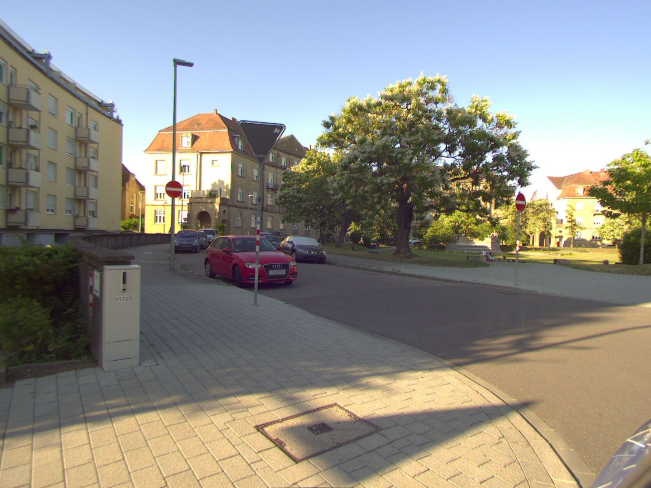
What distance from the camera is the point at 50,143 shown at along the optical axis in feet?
113

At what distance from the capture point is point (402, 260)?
21.3 metres

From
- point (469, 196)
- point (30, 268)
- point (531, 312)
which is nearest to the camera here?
point (30, 268)

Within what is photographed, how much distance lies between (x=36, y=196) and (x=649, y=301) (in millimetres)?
38643

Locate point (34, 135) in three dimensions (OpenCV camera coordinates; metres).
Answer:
(-20.99, -7.57, 28.58)

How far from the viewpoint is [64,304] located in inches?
203

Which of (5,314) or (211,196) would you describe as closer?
(5,314)

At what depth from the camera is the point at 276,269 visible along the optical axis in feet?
35.9

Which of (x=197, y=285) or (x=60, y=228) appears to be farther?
(x=60, y=228)

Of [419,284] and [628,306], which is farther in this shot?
[419,284]

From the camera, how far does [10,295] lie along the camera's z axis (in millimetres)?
4725

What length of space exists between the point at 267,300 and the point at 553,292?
8505mm

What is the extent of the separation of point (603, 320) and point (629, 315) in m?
1.02

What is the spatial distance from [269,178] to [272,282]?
6580 centimetres

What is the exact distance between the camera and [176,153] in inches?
2550

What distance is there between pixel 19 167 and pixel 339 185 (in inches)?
914

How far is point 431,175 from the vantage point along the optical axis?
1753 centimetres

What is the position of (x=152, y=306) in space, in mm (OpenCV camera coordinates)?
(-2949, 1026, 6820)

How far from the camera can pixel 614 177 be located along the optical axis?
71.7ft

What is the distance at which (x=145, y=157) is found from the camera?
65807mm

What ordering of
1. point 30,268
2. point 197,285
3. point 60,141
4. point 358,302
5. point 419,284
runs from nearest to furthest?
point 30,268
point 358,302
point 197,285
point 419,284
point 60,141

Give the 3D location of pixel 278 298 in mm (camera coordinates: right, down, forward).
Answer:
(-1096, 1217, 9370)

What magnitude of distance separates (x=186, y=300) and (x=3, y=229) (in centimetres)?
2799
